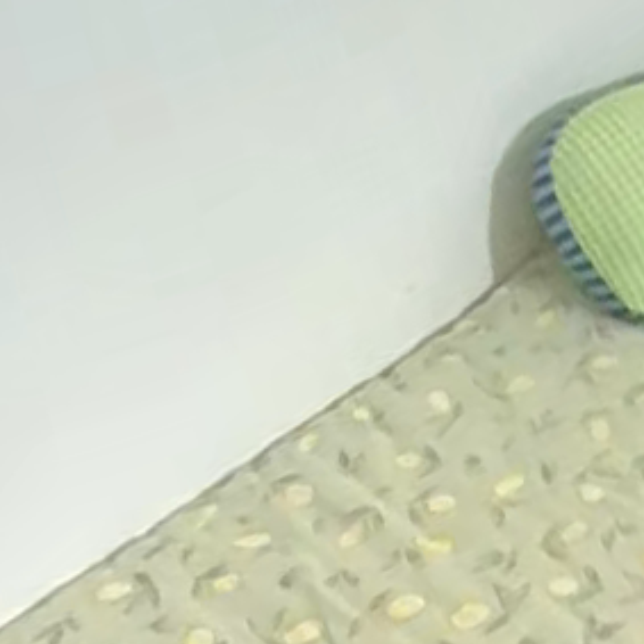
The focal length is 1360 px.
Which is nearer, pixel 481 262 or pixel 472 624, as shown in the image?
pixel 472 624

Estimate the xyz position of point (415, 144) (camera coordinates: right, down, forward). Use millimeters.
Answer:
(71, -134, 1025)

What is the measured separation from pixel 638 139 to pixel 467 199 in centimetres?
15.2

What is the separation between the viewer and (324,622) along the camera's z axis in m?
0.91

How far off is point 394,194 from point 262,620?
336mm

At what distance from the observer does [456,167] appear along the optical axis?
1098mm

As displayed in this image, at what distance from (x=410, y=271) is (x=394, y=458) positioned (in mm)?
175

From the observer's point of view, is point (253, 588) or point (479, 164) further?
point (479, 164)

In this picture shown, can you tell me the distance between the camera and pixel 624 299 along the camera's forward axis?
1.12 meters

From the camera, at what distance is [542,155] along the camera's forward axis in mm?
1107

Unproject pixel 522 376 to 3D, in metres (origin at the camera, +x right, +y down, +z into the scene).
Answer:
(0.161, 0.044, 1.091)

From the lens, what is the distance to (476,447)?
1.04 m

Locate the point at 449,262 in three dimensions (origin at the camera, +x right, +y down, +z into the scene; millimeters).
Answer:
(109, -51, 1159)

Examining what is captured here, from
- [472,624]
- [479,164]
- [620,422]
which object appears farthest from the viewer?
[479,164]

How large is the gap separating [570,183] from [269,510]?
36.5cm

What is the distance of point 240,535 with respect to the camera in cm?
99.5

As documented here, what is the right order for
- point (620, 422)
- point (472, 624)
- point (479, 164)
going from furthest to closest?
point (479, 164)
point (620, 422)
point (472, 624)

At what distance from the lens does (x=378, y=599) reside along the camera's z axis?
3.026 ft

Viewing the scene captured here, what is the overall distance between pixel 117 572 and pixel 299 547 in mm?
130

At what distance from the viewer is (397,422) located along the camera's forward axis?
1.07m

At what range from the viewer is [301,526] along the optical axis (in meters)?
1.00

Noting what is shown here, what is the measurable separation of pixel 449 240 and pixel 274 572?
1.105 feet

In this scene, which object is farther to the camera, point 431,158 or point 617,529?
point 431,158
